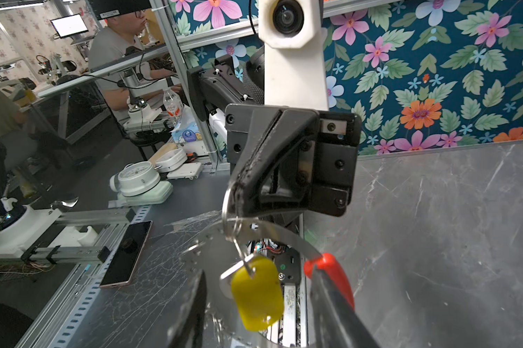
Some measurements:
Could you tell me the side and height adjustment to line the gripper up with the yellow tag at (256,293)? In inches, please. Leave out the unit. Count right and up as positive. [0.0, -0.4]
